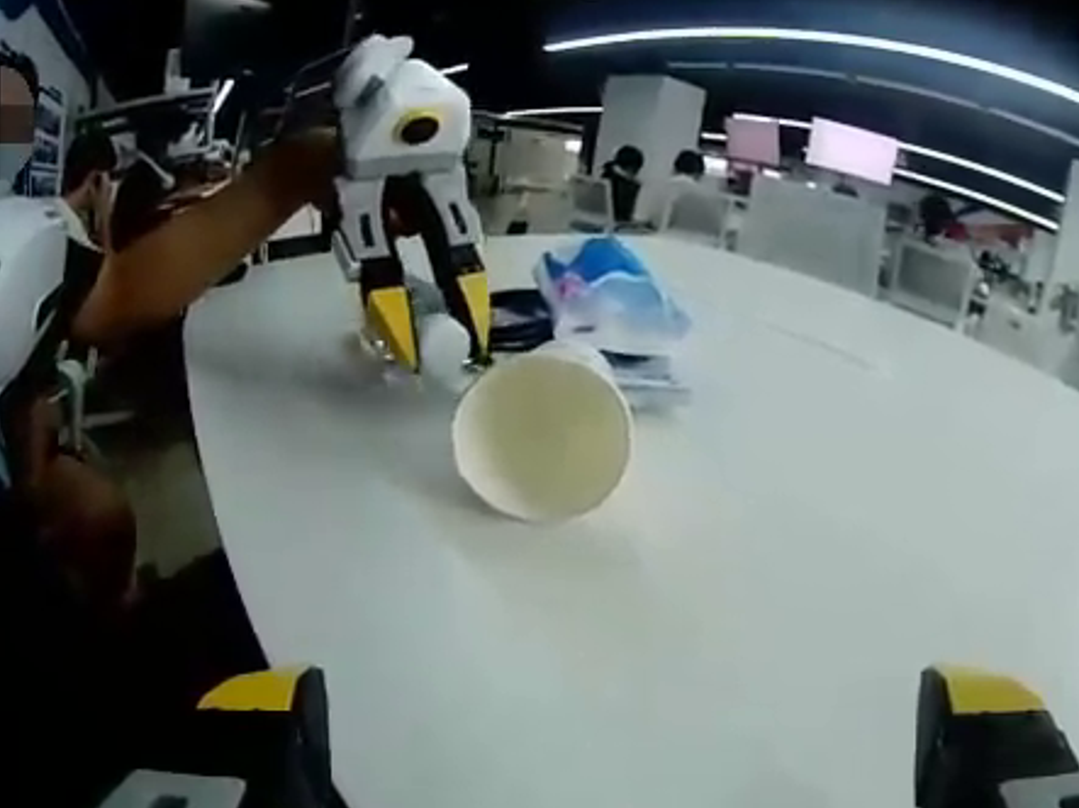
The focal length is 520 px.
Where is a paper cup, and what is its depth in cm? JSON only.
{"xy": [541, 427], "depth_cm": 20.3}
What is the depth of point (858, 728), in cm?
14.7
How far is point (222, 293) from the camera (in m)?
0.518
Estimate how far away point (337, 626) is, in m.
0.159
